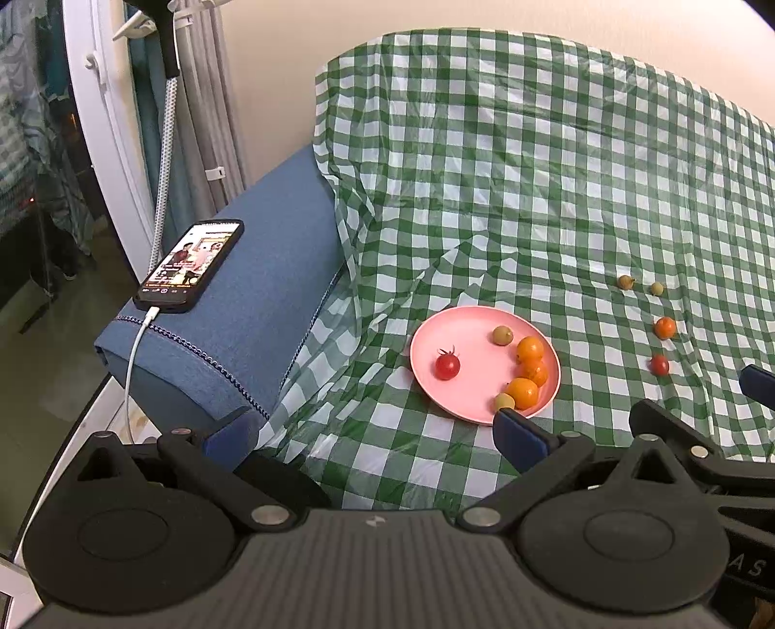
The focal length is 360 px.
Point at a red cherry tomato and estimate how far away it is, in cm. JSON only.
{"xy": [448, 363], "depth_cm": 43.1}
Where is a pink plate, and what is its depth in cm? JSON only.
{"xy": [488, 366], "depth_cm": 45.3}
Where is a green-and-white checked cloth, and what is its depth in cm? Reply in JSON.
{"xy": [512, 173], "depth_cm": 64.5}
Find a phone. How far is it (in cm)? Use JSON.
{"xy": [173, 287], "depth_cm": 31.6}
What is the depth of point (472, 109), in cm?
61.8
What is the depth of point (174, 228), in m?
0.813
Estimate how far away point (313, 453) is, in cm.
36.4
